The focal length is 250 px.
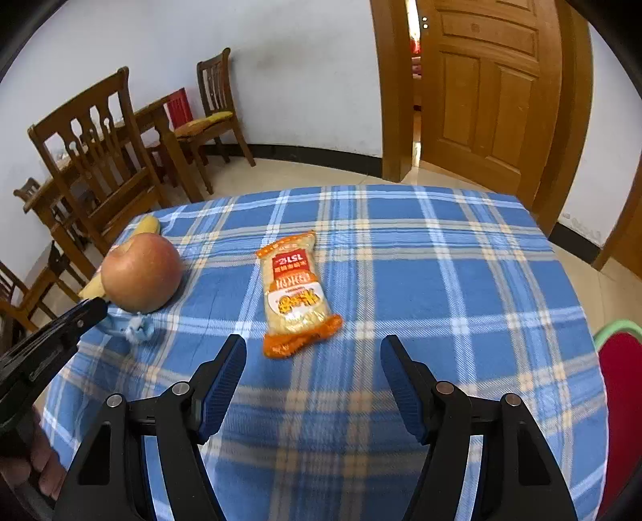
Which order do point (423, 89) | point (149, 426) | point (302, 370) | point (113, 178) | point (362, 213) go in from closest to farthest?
point (149, 426) < point (302, 370) < point (362, 213) < point (113, 178) < point (423, 89)

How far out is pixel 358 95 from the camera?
0.98m

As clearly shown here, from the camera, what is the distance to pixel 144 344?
6.53 inches

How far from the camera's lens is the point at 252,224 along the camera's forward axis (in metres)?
0.24

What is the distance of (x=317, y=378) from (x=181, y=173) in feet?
4.20

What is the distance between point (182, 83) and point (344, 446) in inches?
92.25

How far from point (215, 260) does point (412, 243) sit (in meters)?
0.18

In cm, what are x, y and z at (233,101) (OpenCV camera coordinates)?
(-53.3, -112.0, 126.1)

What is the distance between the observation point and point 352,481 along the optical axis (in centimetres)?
9.5

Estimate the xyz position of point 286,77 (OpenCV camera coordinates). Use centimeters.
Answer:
(-16.4, -112.6, 107.8)

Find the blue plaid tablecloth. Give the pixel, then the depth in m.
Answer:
(441,281), 0.169 m

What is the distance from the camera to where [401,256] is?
190 millimetres

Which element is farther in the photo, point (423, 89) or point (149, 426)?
point (423, 89)

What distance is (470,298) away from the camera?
6.14 inches

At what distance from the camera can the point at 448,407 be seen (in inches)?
2.47

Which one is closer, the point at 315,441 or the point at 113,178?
the point at 315,441

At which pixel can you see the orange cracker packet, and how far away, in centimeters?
[295, 292], 15.6 centimeters

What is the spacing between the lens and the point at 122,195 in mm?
693

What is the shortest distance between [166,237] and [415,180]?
1324mm
